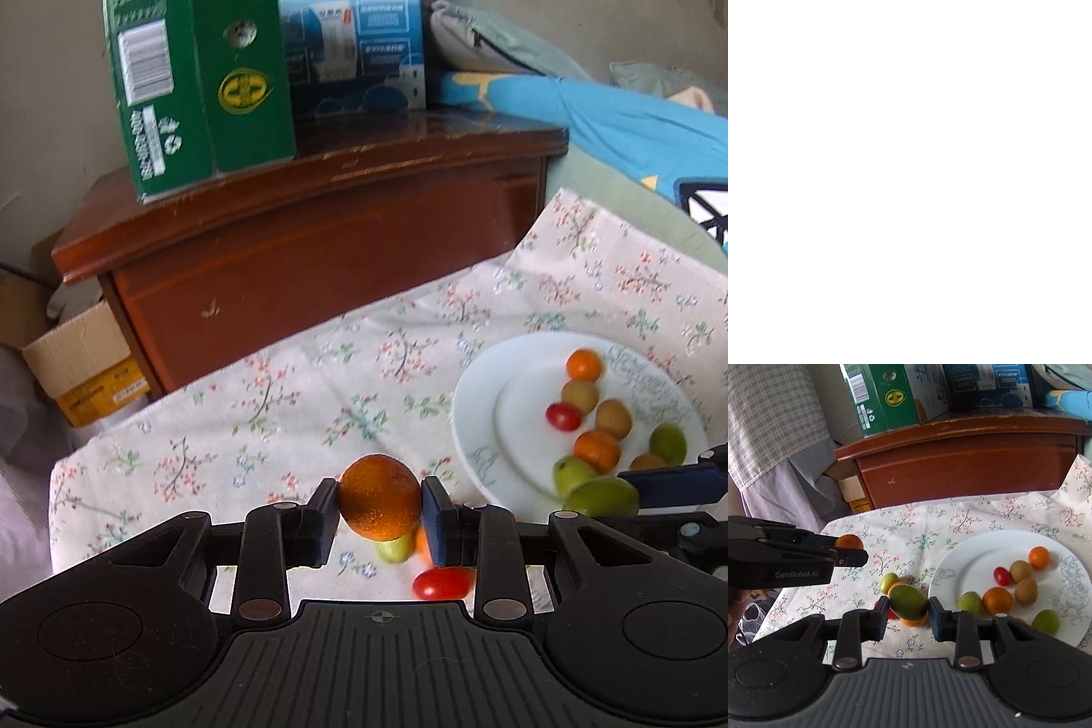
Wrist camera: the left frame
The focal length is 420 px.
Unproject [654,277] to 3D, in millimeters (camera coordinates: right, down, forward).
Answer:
(283, -90, 334)

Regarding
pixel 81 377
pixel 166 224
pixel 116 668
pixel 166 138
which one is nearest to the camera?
pixel 116 668

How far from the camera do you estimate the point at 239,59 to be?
0.676ft

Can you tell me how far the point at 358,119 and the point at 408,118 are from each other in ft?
0.20

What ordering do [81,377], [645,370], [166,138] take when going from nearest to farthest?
[166,138]
[645,370]
[81,377]

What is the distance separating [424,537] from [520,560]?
14.7 centimetres

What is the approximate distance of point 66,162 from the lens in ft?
1.54

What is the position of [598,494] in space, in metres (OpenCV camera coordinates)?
(0.094, 0.052, 0.144)

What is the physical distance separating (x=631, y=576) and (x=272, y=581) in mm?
67

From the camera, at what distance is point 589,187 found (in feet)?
1.24

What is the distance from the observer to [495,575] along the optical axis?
0.07m

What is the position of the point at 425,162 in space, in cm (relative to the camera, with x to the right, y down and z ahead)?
(4.8, -16.5, 31.2)

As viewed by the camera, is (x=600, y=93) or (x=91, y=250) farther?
(x=600, y=93)

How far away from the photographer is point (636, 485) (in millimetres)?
149

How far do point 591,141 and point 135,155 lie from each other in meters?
0.42

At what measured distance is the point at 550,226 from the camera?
39.7 cm

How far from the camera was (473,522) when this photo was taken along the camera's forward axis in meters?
0.10

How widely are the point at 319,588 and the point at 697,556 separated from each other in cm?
19.2

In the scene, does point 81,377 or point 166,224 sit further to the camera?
point 81,377

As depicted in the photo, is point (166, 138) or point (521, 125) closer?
point (166, 138)

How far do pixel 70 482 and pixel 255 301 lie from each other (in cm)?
21.8

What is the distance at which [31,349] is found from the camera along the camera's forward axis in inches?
13.52

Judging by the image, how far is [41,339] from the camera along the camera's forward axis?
34.8cm
